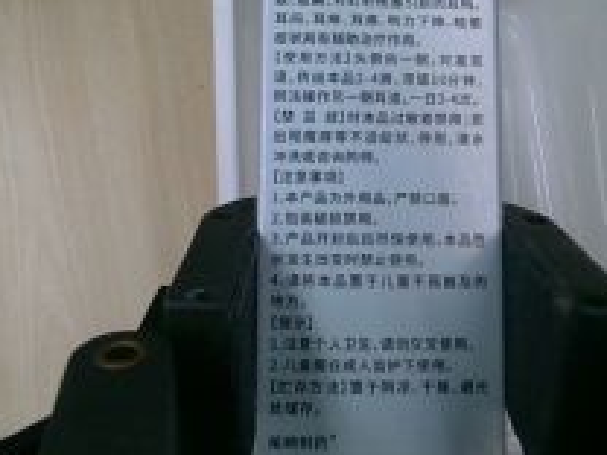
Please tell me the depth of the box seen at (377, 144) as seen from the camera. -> ~9 centimeters.
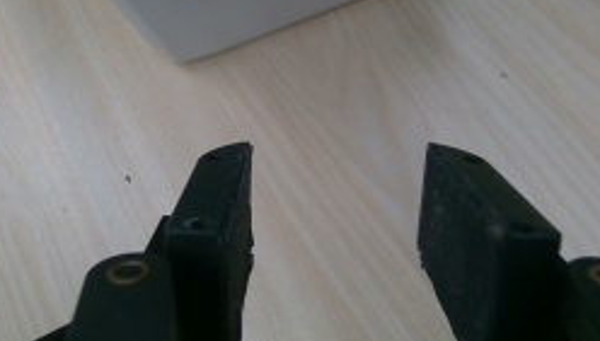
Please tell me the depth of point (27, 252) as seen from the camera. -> ~25 centimeters.
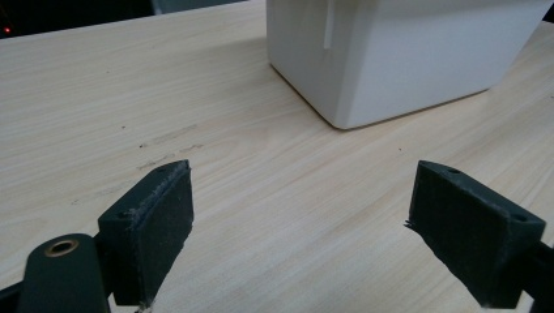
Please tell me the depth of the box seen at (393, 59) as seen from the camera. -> ~21 centimeters.
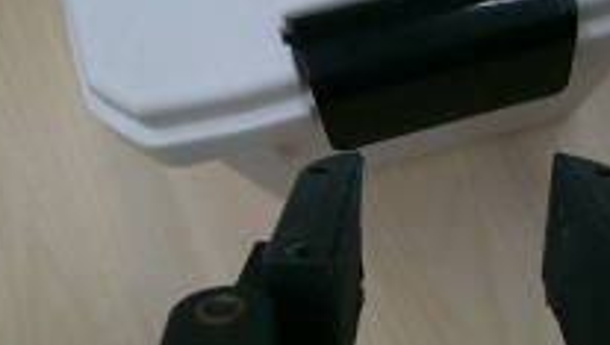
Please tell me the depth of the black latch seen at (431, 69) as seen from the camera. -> ~15 centimeters.
